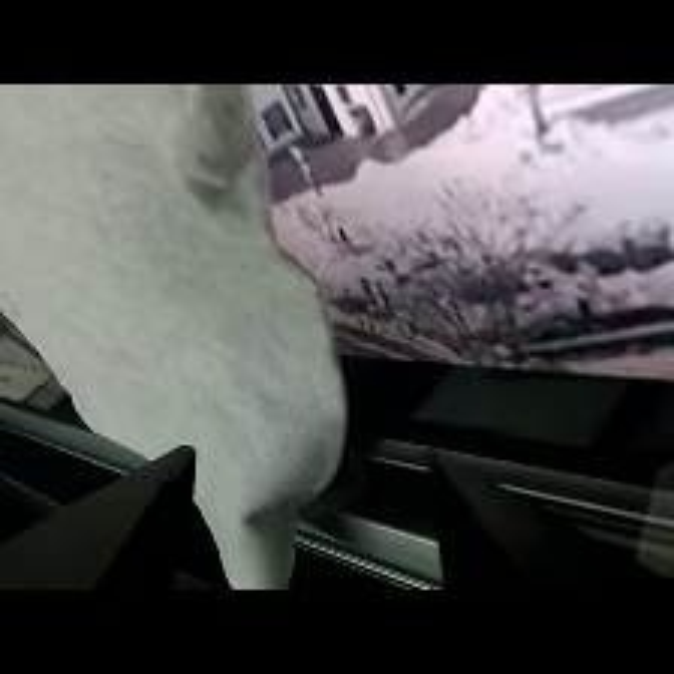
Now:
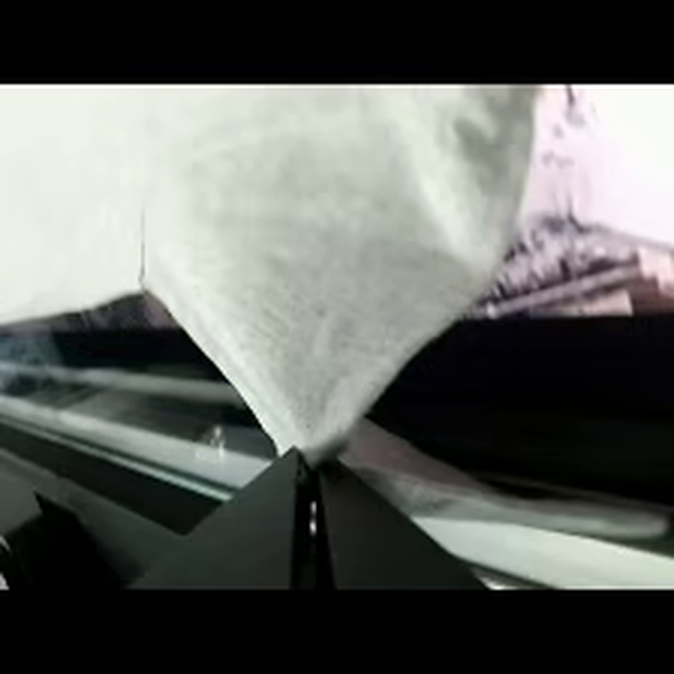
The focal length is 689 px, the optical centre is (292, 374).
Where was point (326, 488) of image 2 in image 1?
on the gripper
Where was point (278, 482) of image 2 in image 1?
on the gripper
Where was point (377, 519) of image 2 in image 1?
on the gripper
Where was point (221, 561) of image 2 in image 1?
on the gripper
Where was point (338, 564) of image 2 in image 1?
on the gripper
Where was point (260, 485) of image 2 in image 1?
on the gripper
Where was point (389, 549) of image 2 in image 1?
on the gripper
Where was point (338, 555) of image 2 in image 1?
on the gripper
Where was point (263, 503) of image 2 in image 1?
on the gripper
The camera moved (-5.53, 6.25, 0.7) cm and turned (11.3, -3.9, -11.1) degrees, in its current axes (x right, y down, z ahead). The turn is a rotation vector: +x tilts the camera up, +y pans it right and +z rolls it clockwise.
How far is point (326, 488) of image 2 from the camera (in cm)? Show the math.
In image 1: it moves with the camera, so can't triangulate
Depth ~ 13.9 cm
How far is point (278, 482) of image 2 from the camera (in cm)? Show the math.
In image 1: it moves with the camera, so can't triangulate
Depth ~ 14.1 cm
